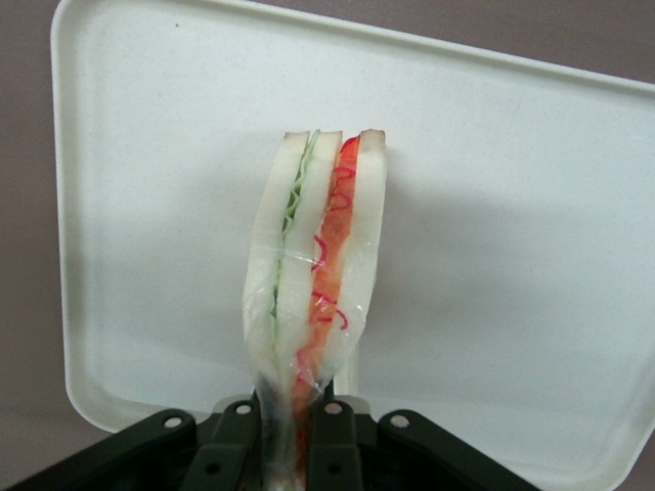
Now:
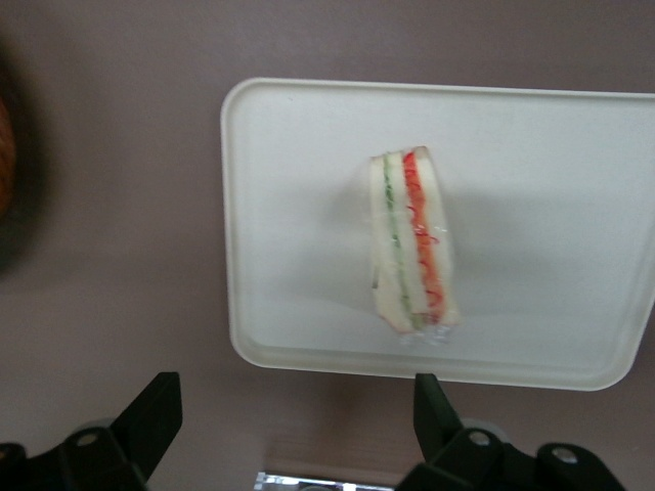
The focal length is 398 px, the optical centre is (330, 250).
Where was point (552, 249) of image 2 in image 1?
[546, 308]
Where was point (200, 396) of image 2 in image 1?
[18, 462]
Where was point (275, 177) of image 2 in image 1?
[146, 150]
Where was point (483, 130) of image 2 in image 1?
[474, 120]
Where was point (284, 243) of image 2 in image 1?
[155, 255]
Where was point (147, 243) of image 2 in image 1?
out of view
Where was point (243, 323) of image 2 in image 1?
[87, 365]
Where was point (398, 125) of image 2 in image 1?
[346, 93]
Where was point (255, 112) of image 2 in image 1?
[116, 36]
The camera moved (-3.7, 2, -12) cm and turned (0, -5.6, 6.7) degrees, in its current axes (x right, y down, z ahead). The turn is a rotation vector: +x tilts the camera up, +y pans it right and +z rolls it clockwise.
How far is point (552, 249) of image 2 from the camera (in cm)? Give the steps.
Match in image 1: (546, 308)
Lens distortion: small
With the camera's turn undone = (546, 308) rotated by (0, 5.6, -6.7) degrees = (605, 282)
Shift in x = 605 - 552 = 53 px
Pixels from centre = 605 - 330 = 275 px
Depth = (focal length · move right - pixels from centre · move ahead) / shift = (398 · (-3.7) - 275 · (-12)) / 53 = (-1472.6 - (-3300)) / 53 = 1827.4 / 53 = 34.5 cm
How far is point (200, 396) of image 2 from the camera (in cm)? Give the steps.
Match in image 1: (18, 462)
Lens distortion: small
With the camera's turn undone = (18, 462) rotated by (0, 5.6, -6.7) degrees = (101, 479)
Shift in x = 101 - 200 = -99 px
Pixels from centre = 101 - 330 = -229 px
Depth = (focal length · move right - pixels from centre · move ahead) / shift = (398 · (-3.7) - (-229) · (-12)) / (-99) = (-1472.6 - 2748) / (-99) = -4220.6 / (-99) = 42.6 cm
